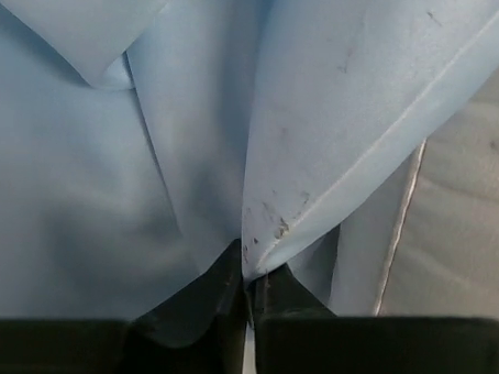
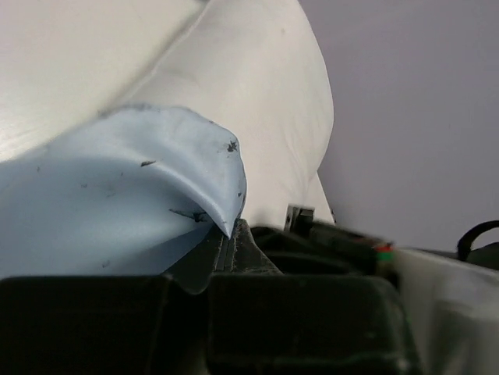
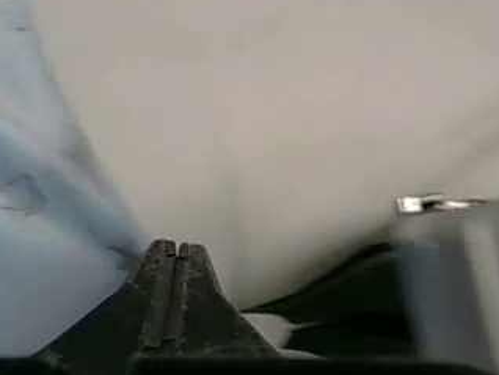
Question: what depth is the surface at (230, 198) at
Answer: Estimated at 38.0 cm.

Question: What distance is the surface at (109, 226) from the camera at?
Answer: About 34.3 cm from the camera.

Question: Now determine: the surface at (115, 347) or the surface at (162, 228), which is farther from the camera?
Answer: The more distant is the surface at (162, 228).

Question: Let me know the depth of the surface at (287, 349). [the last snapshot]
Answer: 26.8 cm, roughly.

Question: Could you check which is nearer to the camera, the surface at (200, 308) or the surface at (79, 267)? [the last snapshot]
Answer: The surface at (200, 308) is nearer.

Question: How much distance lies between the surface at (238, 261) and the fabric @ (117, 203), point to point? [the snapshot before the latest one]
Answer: I'd say 9.2 cm.

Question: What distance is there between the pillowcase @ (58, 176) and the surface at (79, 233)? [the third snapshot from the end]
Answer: Looks like 2.2 cm.

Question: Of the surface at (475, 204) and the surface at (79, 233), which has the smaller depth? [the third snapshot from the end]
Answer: The surface at (475, 204).

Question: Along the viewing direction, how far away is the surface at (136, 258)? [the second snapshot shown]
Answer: I'd estimate 15.5 cm.

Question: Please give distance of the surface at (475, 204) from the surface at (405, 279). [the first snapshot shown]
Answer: It comes to 3.2 cm.

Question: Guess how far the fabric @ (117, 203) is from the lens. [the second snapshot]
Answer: Somewhere near 15.6 cm.

